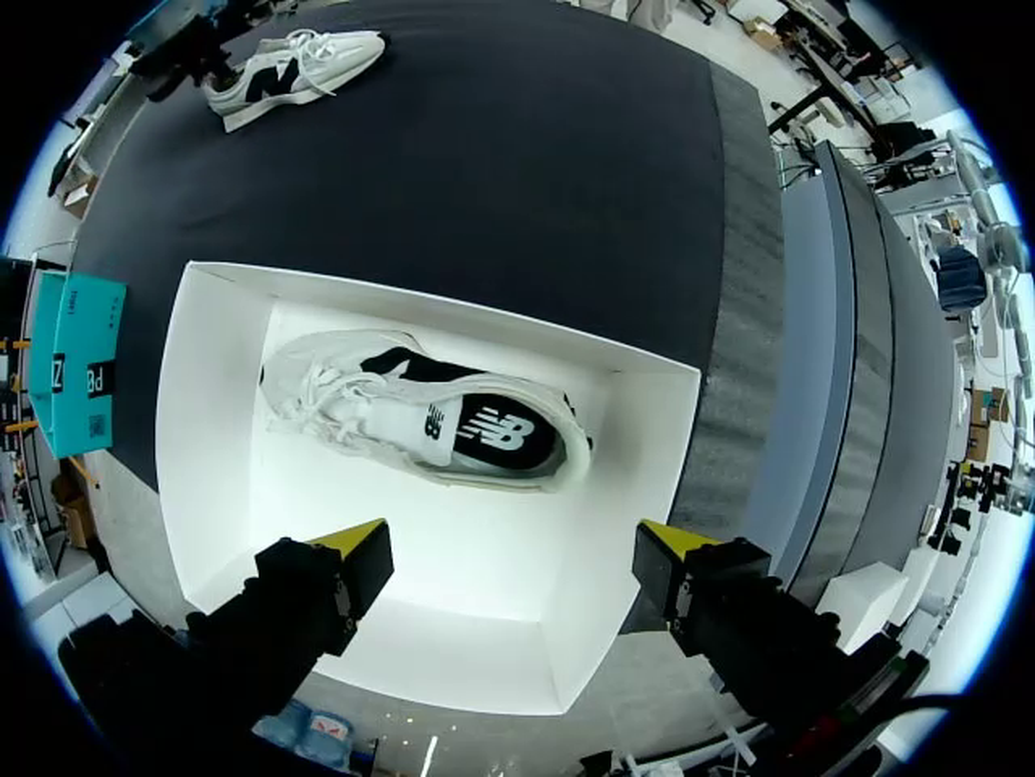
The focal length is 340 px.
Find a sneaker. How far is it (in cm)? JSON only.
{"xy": [364, 389], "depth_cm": 22.5}
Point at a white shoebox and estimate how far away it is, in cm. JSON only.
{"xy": [497, 615], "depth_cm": 33.1}
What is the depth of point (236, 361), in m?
0.252
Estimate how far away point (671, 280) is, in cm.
32.9
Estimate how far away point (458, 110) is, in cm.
29.6
